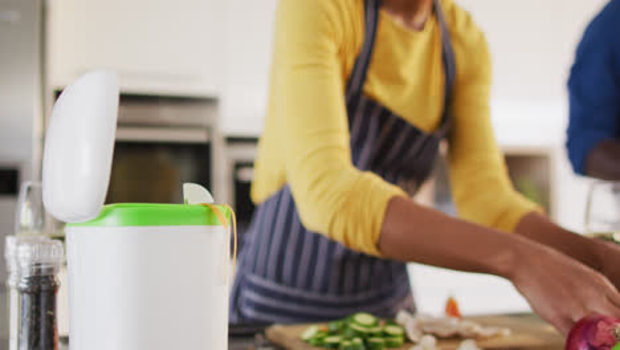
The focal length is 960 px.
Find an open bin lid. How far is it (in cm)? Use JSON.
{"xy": [81, 147], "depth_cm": 108.8}
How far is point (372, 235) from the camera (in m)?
1.500
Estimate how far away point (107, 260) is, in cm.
108.8
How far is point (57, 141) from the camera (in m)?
1.096
